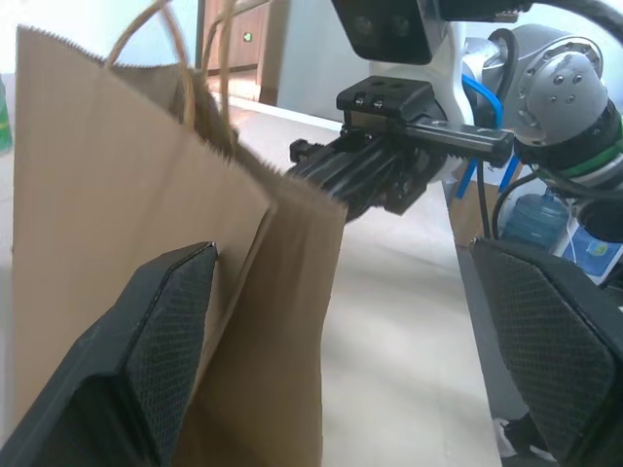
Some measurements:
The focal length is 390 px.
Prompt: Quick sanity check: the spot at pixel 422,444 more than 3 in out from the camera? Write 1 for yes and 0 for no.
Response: 1

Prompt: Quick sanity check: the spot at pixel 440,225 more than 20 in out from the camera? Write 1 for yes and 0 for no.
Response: 0

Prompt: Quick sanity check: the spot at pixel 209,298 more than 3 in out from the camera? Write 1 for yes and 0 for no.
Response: 1

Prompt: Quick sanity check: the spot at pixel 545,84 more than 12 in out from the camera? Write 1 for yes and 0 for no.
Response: 0

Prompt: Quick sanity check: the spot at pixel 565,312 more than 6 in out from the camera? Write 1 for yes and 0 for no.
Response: 0

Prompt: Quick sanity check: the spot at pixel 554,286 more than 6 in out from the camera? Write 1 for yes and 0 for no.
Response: 0

